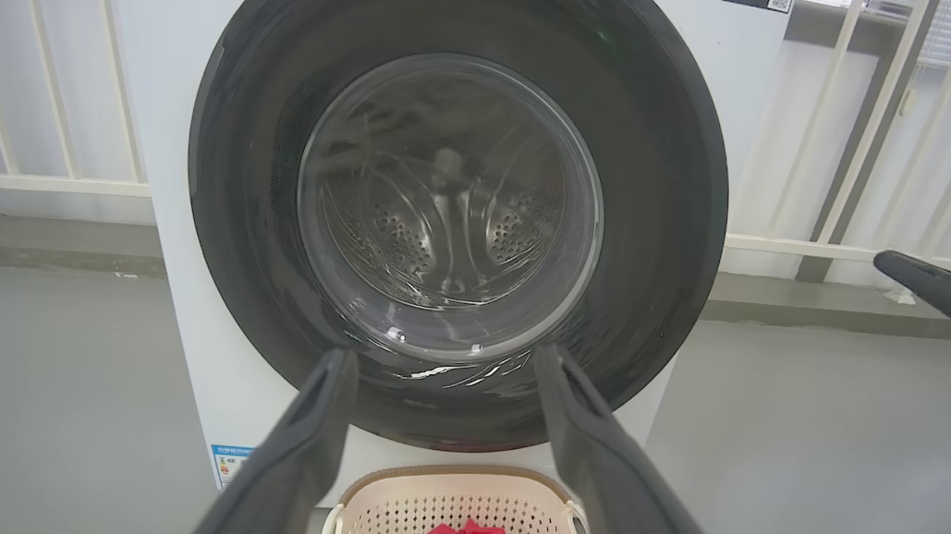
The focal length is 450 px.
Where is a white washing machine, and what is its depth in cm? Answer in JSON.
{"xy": [444, 129], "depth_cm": 44.5}
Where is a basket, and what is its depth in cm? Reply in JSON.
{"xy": [394, 505], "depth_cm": 57.2}
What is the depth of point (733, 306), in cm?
135.0
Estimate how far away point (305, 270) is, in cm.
47.5
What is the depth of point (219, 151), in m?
0.393
